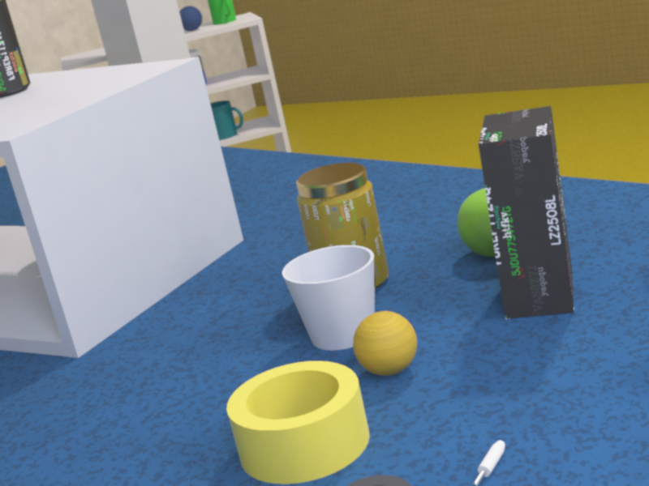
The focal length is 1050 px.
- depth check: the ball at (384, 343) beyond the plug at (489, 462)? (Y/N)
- Y.
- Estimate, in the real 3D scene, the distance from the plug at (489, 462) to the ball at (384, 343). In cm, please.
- approx 17 centimetres
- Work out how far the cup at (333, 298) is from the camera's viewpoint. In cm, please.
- Its depth is about 97 centimetres.
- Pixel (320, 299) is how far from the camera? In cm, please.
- About 98 centimetres from the camera.
